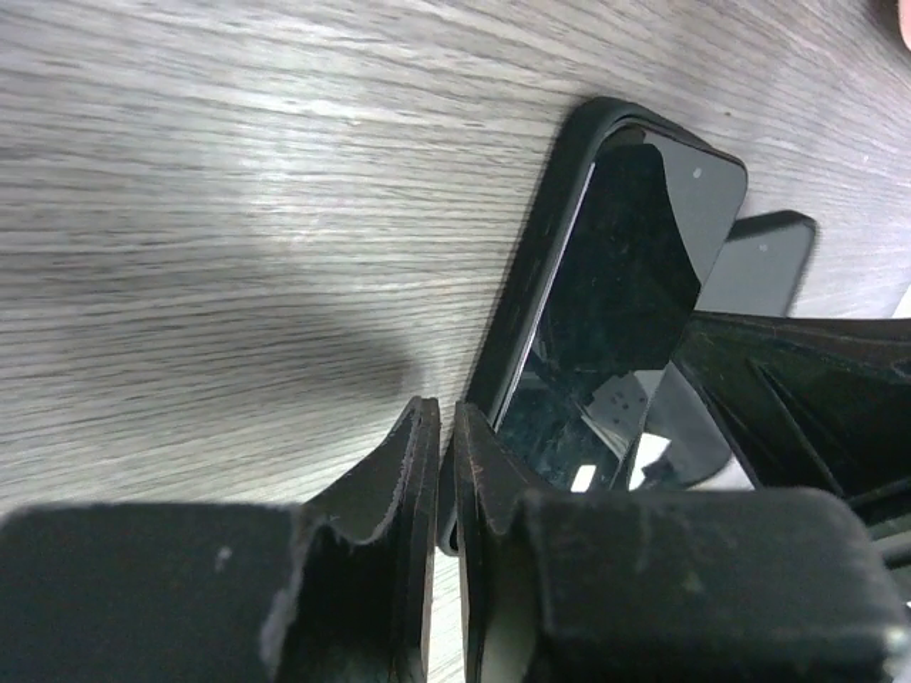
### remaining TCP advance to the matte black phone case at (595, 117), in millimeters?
54

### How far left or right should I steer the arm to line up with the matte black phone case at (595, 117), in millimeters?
right 39

